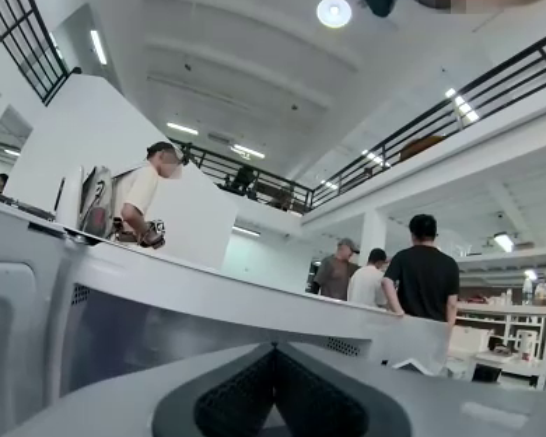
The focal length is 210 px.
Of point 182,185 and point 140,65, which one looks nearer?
point 182,185

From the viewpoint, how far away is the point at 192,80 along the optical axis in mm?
5080

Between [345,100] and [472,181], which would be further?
[345,100]

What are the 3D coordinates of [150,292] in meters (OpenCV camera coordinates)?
(-0.090, 0.052, 0.136)

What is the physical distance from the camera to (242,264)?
16.442 feet

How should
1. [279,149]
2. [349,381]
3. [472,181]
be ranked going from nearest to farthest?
[349,381] → [472,181] → [279,149]

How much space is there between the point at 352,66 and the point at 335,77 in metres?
0.47

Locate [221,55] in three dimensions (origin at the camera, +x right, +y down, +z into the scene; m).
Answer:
(-1.199, -3.862, 4.365)

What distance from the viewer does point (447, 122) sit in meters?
2.30

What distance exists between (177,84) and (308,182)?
470.9 cm

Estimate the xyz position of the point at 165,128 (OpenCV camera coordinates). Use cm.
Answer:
(-345.0, -298.6, 632.6)

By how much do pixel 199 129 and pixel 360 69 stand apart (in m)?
4.96

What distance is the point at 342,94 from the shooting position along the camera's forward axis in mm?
4840

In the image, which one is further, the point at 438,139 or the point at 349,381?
the point at 438,139

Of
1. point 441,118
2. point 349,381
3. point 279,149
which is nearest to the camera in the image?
point 349,381

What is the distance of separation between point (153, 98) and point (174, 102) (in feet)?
2.43

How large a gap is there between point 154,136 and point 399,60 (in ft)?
15.47

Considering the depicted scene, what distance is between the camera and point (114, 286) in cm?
12.5

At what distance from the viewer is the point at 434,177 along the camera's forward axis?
81.10 inches

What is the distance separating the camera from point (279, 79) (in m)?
4.76

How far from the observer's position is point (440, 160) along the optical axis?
201.4 centimetres

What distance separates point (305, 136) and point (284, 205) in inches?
96.09

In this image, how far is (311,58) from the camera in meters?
4.15
